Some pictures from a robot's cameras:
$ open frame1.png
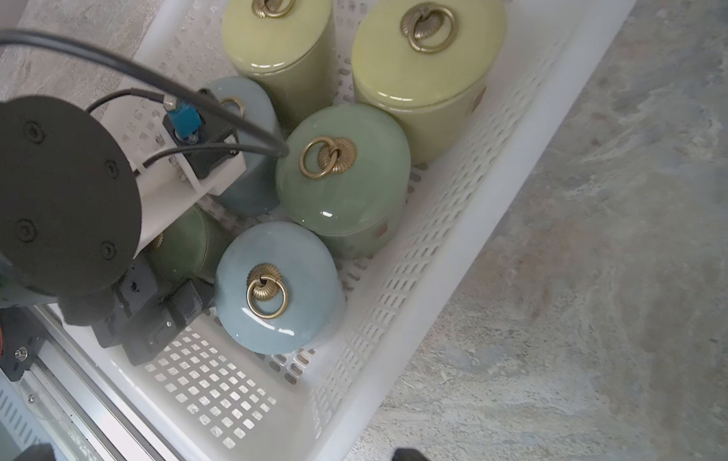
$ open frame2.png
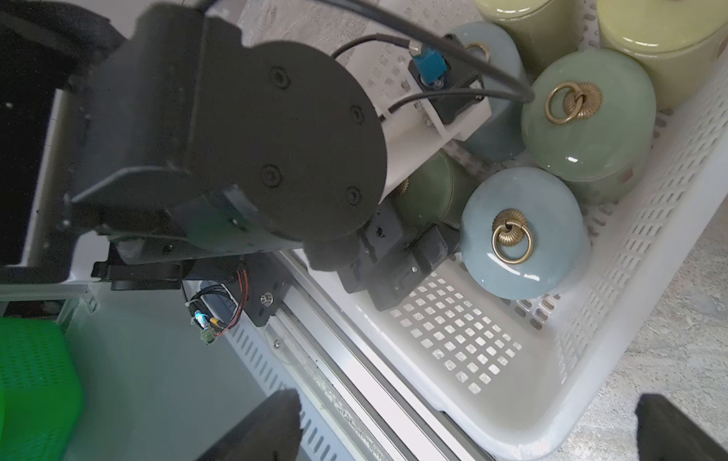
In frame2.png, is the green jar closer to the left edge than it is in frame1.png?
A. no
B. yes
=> A
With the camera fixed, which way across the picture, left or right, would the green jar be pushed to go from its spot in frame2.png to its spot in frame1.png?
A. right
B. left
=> B
